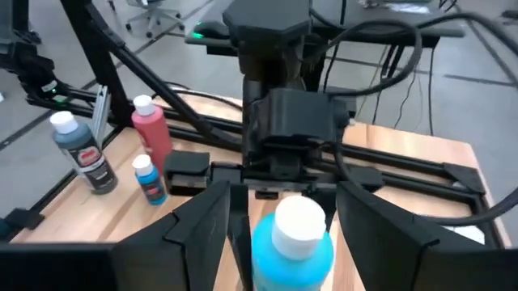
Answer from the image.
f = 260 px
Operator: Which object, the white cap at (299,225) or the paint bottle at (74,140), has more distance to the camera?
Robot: the paint bottle
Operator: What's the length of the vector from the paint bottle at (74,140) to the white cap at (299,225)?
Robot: 394 millimeters
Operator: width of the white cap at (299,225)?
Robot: 26 millimeters
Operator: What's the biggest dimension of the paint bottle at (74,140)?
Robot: 162 millimeters
